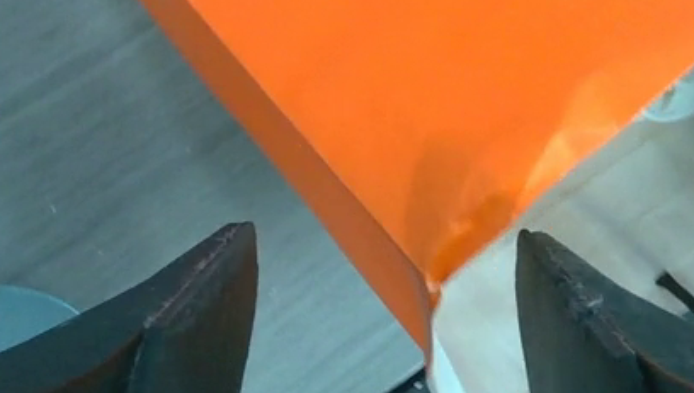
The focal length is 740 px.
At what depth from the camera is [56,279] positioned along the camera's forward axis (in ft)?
1.195

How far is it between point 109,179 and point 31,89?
5.5cm

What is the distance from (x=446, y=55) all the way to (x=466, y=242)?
40mm

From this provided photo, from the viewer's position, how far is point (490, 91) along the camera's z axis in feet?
0.465

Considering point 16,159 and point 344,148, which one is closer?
point 344,148

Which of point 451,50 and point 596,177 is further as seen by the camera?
point 596,177

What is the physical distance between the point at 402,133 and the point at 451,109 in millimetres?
11

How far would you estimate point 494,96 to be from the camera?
14.1cm

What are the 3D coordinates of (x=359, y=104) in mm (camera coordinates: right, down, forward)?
(3, -19, 150)

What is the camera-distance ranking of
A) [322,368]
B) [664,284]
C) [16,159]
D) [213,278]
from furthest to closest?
[322,368]
[16,159]
[664,284]
[213,278]

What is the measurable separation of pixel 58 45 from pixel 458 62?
261 millimetres

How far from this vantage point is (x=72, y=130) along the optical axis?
14.04 inches

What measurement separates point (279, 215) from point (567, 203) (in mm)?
180

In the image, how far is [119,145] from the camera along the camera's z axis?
362 mm

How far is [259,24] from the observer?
0.543 ft

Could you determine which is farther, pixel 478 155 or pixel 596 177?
pixel 596 177

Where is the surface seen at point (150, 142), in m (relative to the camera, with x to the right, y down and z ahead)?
(-0.095, -0.027, 0.365)

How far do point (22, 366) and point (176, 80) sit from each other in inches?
11.67

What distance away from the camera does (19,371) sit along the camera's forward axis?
78 millimetres

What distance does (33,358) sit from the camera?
0.084 m

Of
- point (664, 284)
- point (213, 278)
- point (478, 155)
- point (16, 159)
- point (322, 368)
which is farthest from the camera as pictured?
point (322, 368)

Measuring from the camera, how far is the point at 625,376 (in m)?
0.078

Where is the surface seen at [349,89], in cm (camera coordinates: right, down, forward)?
(0.1, -2.2, 15.2)
